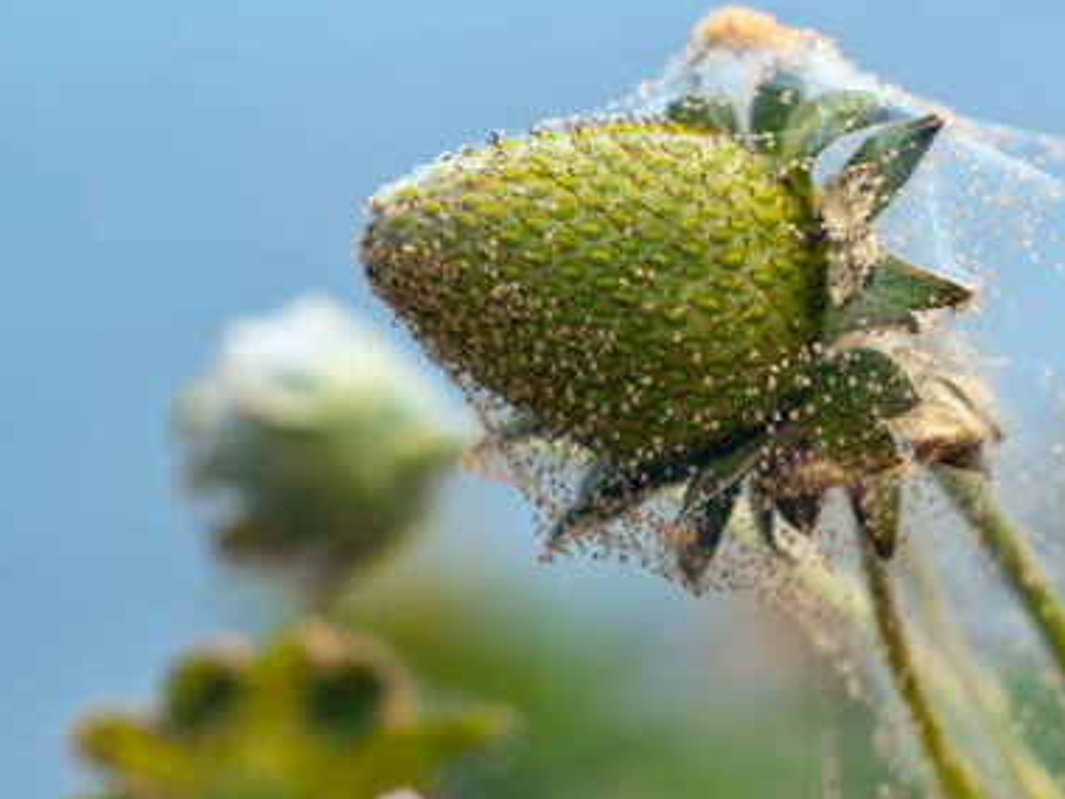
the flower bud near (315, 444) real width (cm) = 1.6
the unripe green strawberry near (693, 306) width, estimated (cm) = 1.6
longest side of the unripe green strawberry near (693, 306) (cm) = 2.3
